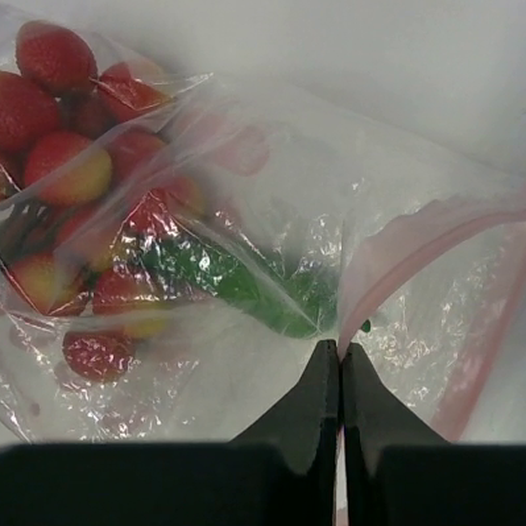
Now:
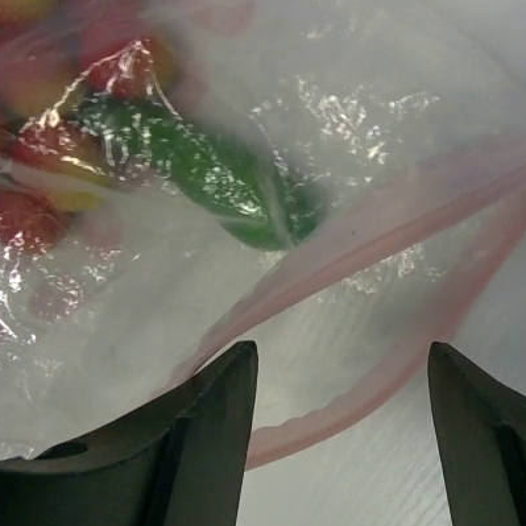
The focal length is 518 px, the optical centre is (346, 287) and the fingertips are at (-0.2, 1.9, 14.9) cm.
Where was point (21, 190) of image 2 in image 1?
[100, 329]
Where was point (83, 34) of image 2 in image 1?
[136, 199]
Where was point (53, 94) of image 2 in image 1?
[119, 248]
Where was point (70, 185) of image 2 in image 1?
[138, 317]
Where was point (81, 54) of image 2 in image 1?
[137, 213]
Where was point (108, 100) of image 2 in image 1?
[162, 245]
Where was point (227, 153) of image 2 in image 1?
[262, 263]
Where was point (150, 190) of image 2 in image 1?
[203, 307]
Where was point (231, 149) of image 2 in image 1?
[265, 259]
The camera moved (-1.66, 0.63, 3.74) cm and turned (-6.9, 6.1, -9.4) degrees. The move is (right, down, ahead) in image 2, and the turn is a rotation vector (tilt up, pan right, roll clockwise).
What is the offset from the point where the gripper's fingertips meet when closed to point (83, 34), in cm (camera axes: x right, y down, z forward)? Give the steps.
Same point in image 1: (136, 199)
Lens distortion: small
Corrected for the turn = (136, 199) rotated by (6.9, -6.1, 9.4) degrees = (85, 86)
Parallax in y = 86 - 34 = 52 px
Pixels from centre = 86 - 287 = -201 px
Depth = (focal length × move down - pixels from centre × move ahead) / parallax = (518 × 0.63 - (-201) × 3.74) / 52 = (326.34 - (-751.74)) / 52 = 1078.08 / 52 = 20.7 cm
Right of the camera ≈ -10.6 cm
Down from the camera ≈ -10.3 cm
From the fingertips = (right, down, depth) - fingertips = (-10.6, -10.3, 20.7) - (-0.2, 1.9, 14.9) = (-10.4, -12.2, 5.8) cm
Between the fingers? no
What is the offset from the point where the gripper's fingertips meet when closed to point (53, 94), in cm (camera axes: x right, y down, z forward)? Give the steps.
Same point in image 1: (119, 248)
Lens distortion: small
Corrected for the turn = (119, 248) rotated by (6.9, -6.1, 9.4) degrees = (60, 136)
Parallax in y = 136 - 94 = 42 px
Pixels from centre = 136 - 287 = -151 px
Depth = (focal length × move down - pixels from centre × move ahead) / parallax = (518 × 0.63 - (-151) × 3.74) / 42 = (326.34 - (-564.74)) / 42 = 891.08 / 42 = 21.2 cm
Right of the camera ≈ -12.2 cm
Down from the camera ≈ -8.0 cm
From the fingertips = (right, down, depth) - fingertips = (-12.2, -8.0, 21.2) - (-0.2, 1.9, 14.9) = (-12.0, -9.9, 6.3) cm
Between the fingers? no
